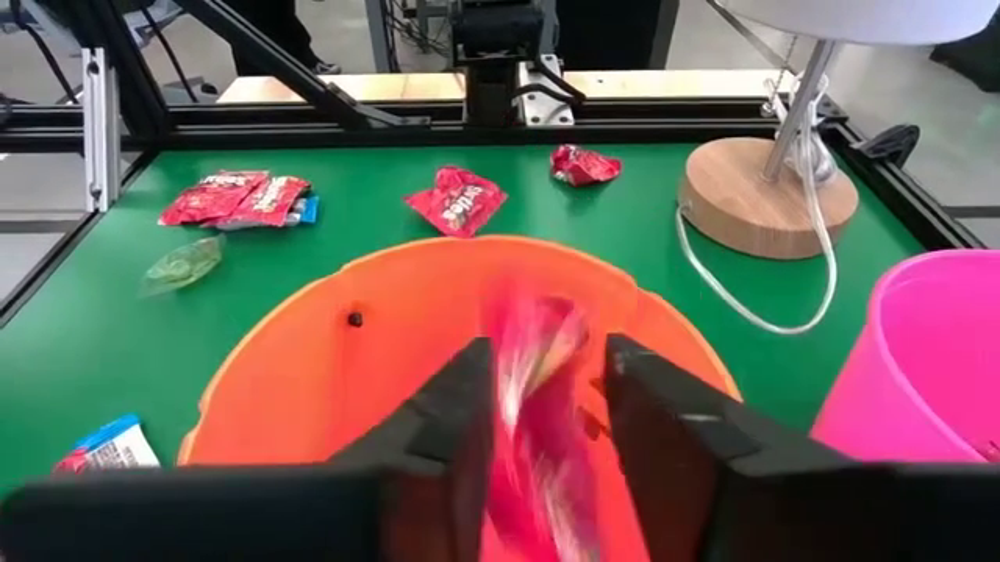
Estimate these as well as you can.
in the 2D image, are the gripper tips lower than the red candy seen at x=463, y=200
Yes.
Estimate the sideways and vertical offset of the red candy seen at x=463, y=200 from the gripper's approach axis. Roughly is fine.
Left: 4 centimetres, down: 4 centimetres.
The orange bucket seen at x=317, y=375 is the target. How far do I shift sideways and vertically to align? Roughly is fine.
Left: 9 centimetres, down: 6 centimetres.
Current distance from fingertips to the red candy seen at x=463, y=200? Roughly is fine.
34 centimetres.
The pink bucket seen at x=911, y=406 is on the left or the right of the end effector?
Right.
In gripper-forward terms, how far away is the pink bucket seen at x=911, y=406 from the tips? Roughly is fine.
6 centimetres.
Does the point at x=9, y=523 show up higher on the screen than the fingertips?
No.
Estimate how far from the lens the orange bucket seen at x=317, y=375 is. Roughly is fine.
21 centimetres.
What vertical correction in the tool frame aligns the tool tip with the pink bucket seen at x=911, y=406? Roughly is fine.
Down: 6 centimetres.
